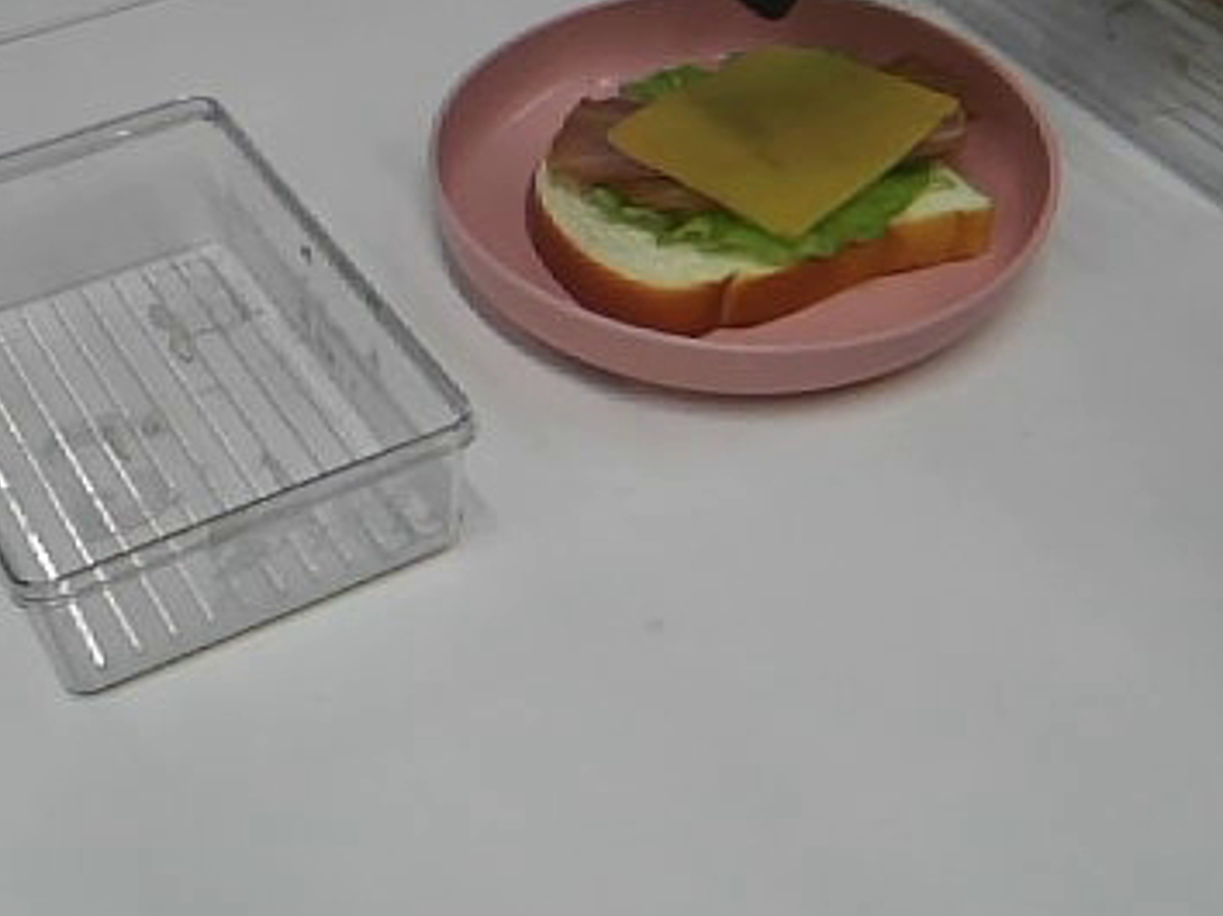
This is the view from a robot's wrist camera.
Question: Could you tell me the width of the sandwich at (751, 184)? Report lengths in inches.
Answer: roughly 5.9 in

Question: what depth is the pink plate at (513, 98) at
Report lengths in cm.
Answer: Approximately 62.3 cm.

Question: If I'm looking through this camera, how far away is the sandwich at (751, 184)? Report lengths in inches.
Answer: The sandwich at (751, 184) sits about 21.7 in away.

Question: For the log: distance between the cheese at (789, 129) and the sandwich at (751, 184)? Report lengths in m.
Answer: It comes to 0.031 m.

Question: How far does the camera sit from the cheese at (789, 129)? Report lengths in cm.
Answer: Depth: 56.7 cm.

